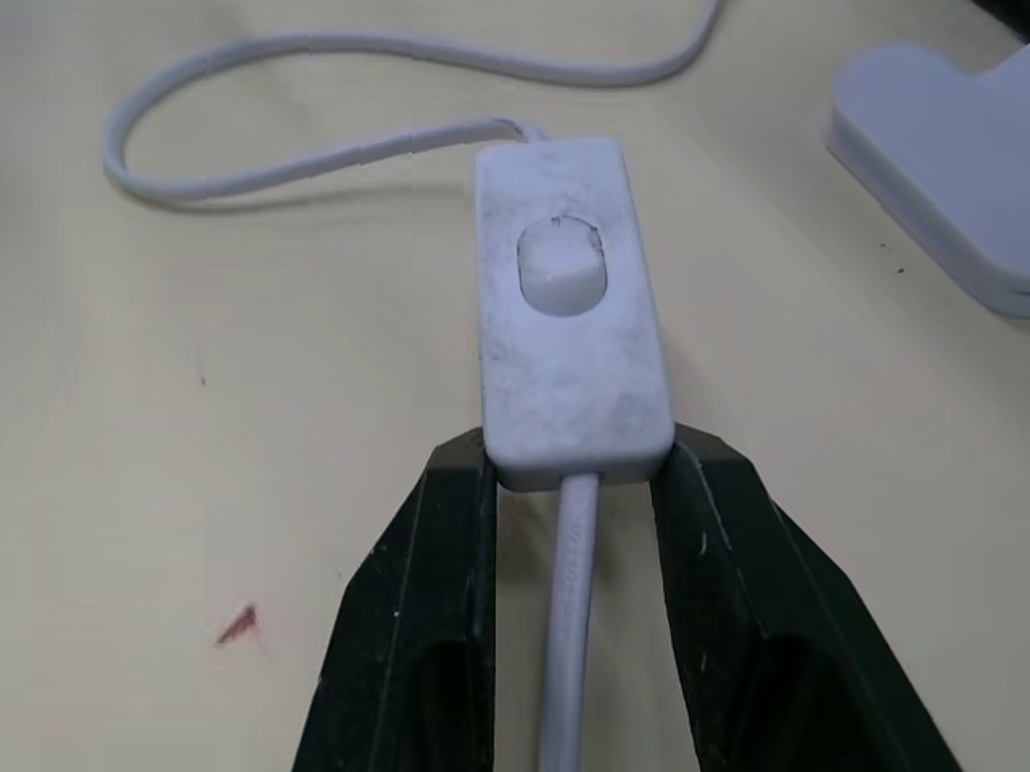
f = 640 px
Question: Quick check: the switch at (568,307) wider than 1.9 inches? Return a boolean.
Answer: False

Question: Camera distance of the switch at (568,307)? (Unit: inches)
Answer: 3.5 inches

